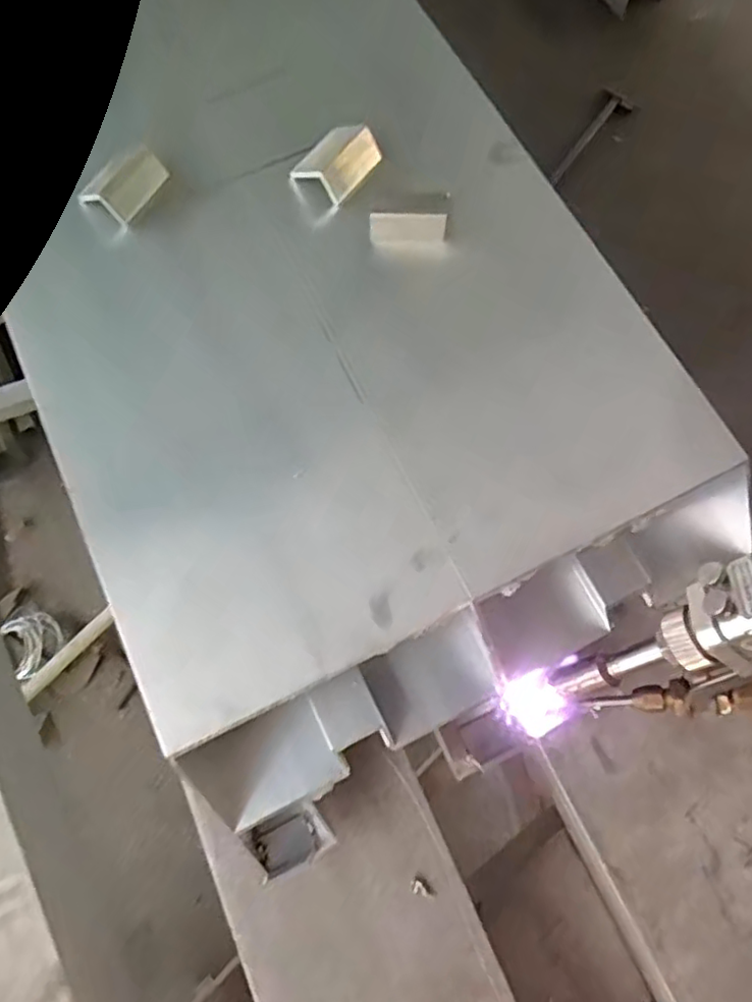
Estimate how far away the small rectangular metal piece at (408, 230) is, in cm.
33.6
